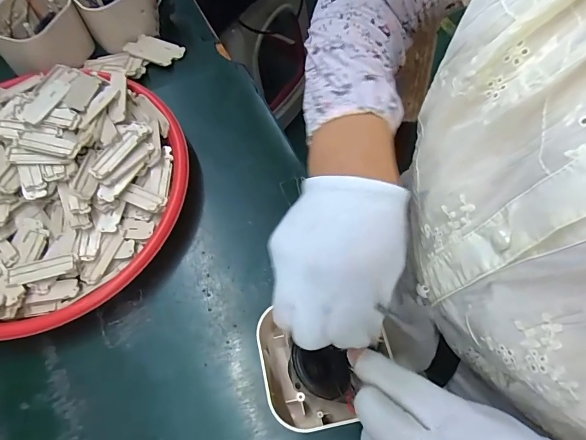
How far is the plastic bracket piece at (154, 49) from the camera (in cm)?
46.4
